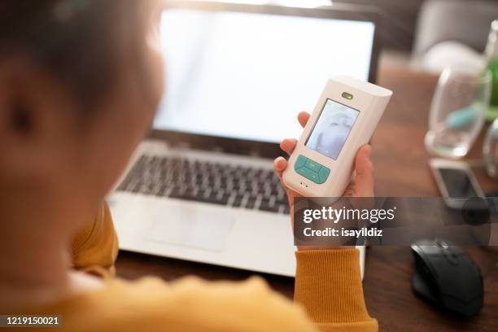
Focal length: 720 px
Hey, how wide's the smartphone?
(A) 6.7 inches
(B) 3.3 inches
(C) 2.3 inches
(D) 4.7 inches
Answer:
C
Ignore everything else; how wide is the black mouse located at (x=447, y=277)?
(A) 6.2 inches
(B) 3.0 inches
Answer:
B
the white handheld device how wide
(A) 5.4 inches
(B) 1.4 inches
(C) 2.8 inches
Answer:
C
What's farther from the viewpoint: the laptop keyboard or the white handheld device?
(A) the white handheld device
(B) the laptop keyboard
Answer:
B
Say which is nearer to the lens: the black mouse located at (x=447, y=277) or the laptop screen located at (x=253, y=70).
(A) the laptop screen
(B) the black mouse
Answer:
B
